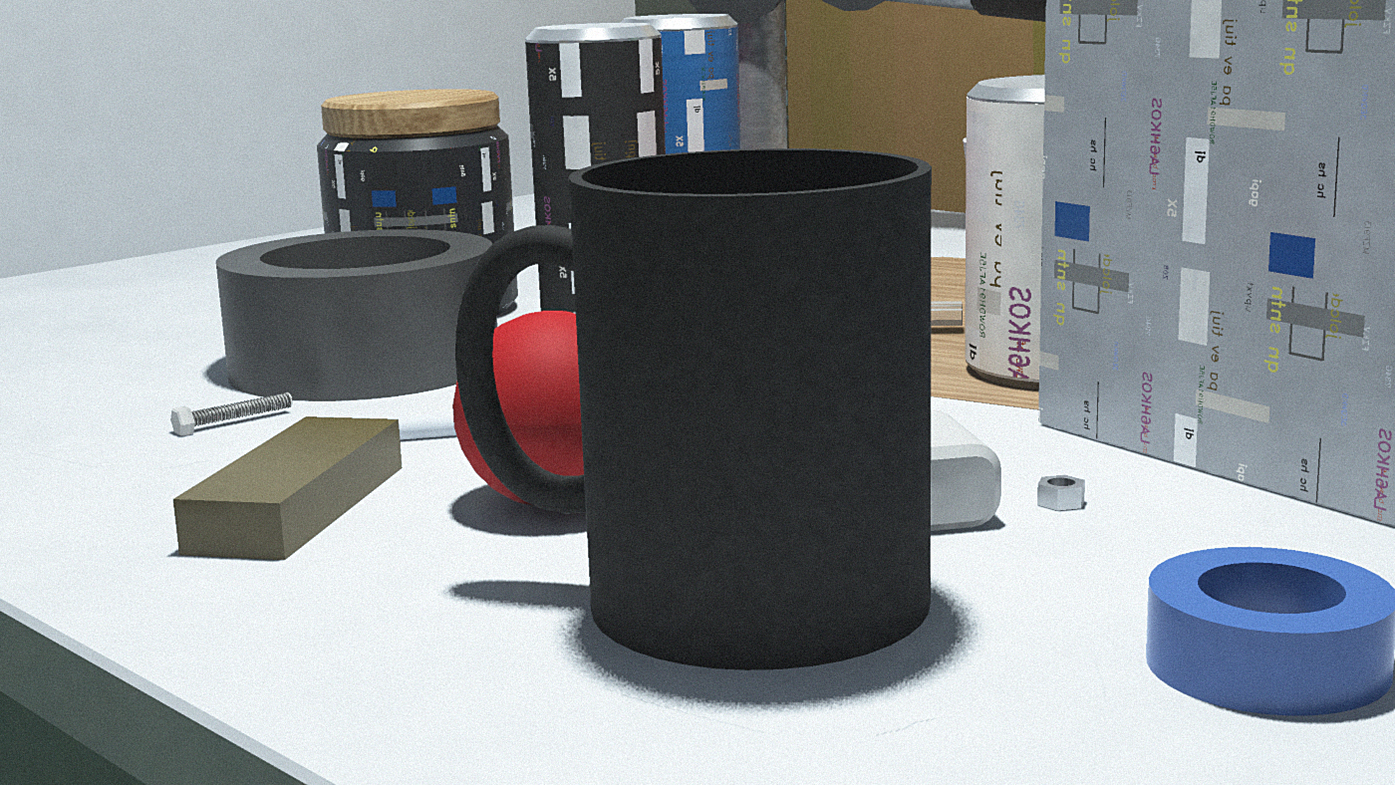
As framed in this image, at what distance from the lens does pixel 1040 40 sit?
1.214 meters

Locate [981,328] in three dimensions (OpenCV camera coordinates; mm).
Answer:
(107, -24, 644)

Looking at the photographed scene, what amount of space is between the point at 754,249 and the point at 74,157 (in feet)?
2.262

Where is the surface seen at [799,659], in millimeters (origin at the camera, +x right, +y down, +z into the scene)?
(24, 62, 401)

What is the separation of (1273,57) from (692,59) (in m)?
0.292

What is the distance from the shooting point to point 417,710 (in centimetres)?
38.5

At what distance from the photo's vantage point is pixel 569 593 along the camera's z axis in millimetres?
452

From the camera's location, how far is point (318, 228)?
3.519 feet

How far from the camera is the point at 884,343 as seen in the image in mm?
392

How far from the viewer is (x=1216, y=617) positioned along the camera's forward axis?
37.3cm

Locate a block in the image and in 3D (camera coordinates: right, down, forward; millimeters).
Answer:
(287, 488), at (-118, 28, 493)

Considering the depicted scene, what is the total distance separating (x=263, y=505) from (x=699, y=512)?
150 mm

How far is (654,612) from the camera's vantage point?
15.98 inches

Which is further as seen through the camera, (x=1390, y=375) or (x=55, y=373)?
(x=55, y=373)

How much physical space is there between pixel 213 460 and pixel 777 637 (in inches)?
10.30

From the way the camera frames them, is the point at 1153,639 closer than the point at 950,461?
Yes

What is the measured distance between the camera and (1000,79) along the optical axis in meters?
0.655

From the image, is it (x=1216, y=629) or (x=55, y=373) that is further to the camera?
(x=55, y=373)
